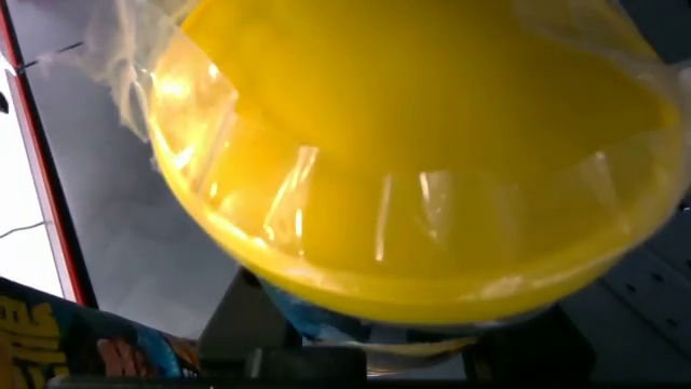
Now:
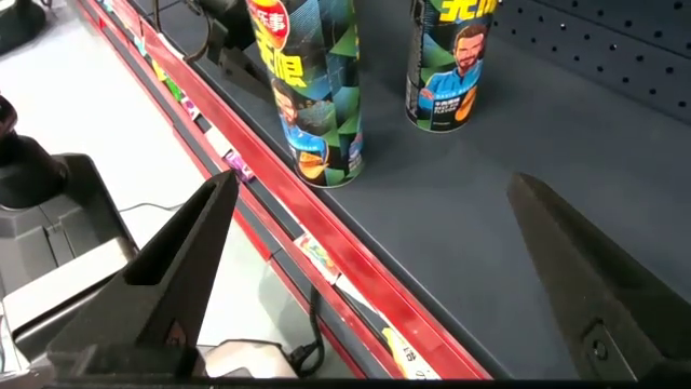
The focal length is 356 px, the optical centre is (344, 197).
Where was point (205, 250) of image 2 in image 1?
on the gripper
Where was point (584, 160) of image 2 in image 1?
out of view
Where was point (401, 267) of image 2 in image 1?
out of view
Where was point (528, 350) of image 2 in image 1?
out of view
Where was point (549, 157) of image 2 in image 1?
out of view
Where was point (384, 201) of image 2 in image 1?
out of view
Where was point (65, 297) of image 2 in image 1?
out of view
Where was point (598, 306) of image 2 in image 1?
on the gripper
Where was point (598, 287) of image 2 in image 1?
on the gripper
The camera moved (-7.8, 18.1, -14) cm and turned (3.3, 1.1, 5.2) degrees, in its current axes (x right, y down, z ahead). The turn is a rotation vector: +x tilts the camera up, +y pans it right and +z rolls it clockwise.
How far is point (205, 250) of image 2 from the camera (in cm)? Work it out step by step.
Same point in image 1: it moves with the camera, so can't triangulate
Depth by eye: about 9.4 cm
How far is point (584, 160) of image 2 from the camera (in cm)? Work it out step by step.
Same point in image 1: out of view, so can't triangulate
Depth by eye: about 31.0 cm
